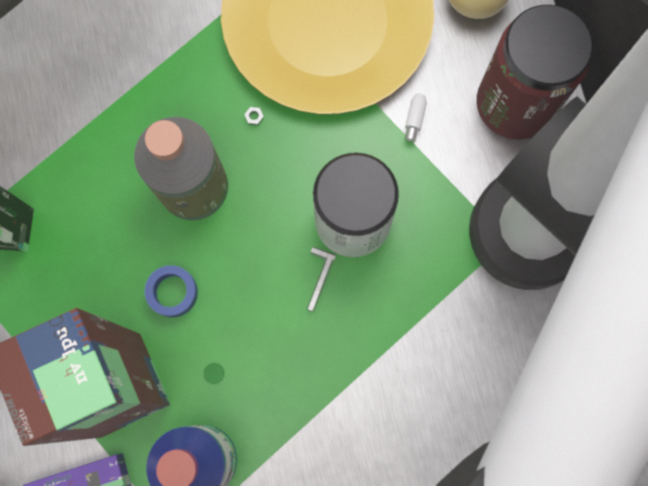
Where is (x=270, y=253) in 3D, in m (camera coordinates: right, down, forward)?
(-0.052, 0.011, 0.840)

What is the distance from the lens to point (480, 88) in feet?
2.742

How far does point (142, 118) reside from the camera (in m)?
0.868

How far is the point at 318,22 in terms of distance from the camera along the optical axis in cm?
88.2

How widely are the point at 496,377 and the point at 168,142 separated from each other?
1.225 ft

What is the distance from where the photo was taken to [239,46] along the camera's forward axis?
0.863 m

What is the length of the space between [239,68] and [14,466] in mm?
435

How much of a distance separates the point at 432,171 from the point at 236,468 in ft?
1.119

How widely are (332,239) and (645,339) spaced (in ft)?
1.448

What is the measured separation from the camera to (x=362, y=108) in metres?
0.868

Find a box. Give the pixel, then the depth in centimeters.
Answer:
(77,379), 61.0 centimeters

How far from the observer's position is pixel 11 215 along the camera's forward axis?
0.795 m

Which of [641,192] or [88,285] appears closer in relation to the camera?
[641,192]

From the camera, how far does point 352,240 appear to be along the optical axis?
29.75 inches

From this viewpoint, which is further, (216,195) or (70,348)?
(216,195)

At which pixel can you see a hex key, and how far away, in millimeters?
(321, 276), 828 millimeters

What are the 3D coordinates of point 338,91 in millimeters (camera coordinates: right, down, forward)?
(14, -151, 859)

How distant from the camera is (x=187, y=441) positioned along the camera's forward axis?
2.284ft

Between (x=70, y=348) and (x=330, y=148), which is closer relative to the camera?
(x=70, y=348)
